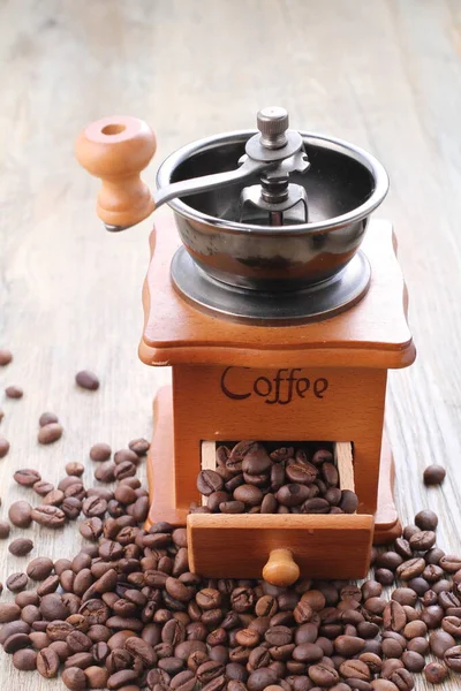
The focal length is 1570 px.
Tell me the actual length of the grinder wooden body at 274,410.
~15.1 centimetres

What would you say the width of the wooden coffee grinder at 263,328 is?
~10.8 centimetres

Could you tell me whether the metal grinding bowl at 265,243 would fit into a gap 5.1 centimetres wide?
no

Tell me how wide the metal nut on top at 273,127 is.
~1.2 centimetres

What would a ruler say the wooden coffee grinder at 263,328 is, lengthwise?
~18.1 centimetres

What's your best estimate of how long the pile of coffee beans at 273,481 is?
~6.5 centimetres

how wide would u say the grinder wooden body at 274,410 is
~9.2 centimetres

